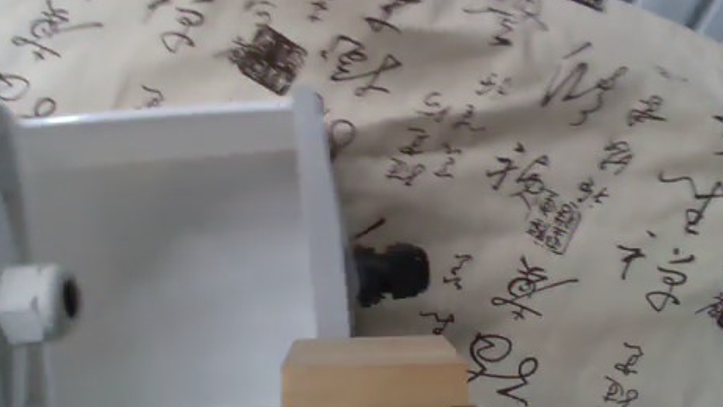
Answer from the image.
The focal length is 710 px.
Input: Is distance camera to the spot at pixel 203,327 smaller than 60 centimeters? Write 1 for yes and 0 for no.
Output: 1
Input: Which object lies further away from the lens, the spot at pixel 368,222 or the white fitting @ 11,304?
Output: Comparing the spot at pixel 368,222 with the white fitting @ 11,304, the object at greater depth is the spot at pixel 368,222.
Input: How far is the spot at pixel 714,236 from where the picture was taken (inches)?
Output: In camera coordinates, the spot at pixel 714,236 has a depth of 15.8 inches.
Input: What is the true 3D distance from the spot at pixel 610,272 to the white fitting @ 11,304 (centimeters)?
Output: The straight-line distance between the spot at pixel 610,272 and the white fitting @ 11,304 is 30.5 centimeters.
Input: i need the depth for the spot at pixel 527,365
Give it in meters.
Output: The camera is separated from the spot at pixel 527,365 by 0.397 meters.
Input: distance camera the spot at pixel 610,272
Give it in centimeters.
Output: From the lens, the spot at pixel 610,272 is about 40.1 centimeters away.
